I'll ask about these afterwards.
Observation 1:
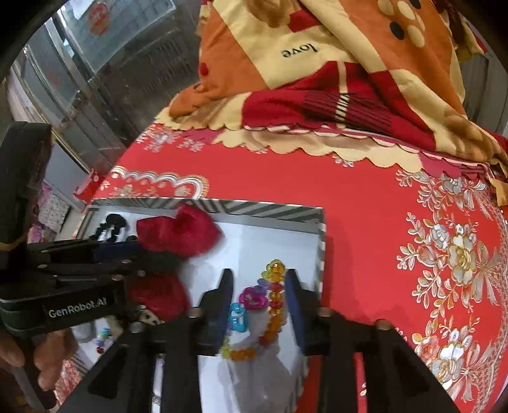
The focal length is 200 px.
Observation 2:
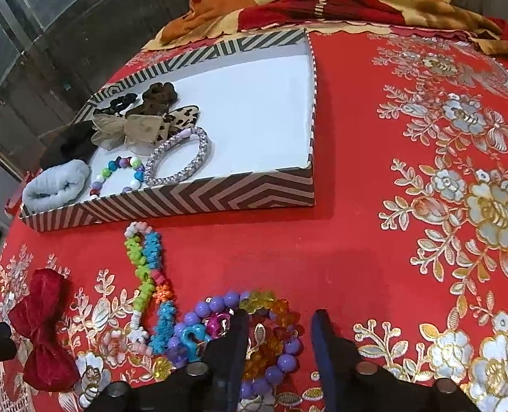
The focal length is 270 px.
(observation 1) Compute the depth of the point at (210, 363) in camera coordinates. The depth at the point at (210, 363) is 124 millimeters.
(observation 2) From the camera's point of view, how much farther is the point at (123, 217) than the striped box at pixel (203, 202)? The depth gap between the striped box at pixel (203, 202) and the farther point at (123, 217) is 29 millimeters.
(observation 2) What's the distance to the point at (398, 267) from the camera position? Along the camera's viewing axis, the point at (398, 267) is 129 millimeters out.
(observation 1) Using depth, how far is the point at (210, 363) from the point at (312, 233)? A straight line from the point at (210, 363) to the point at (312, 233) would be 136 millimeters long.
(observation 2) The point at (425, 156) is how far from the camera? The range from the camera to the point at (425, 156) is 165 millimeters.
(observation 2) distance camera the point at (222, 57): Along the camera's viewing axis, the point at (222, 57) is 297 millimeters out.
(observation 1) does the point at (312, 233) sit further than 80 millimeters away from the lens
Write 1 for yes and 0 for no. 1
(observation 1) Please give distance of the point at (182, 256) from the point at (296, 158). The estimated distance from the point at (296, 158) to the point at (182, 256) is 158 millimeters.
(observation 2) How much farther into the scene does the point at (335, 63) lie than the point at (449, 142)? The point at (335, 63) is farther from the camera than the point at (449, 142) by 98 millimeters.
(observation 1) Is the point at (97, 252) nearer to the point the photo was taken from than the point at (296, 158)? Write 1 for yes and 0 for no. 1
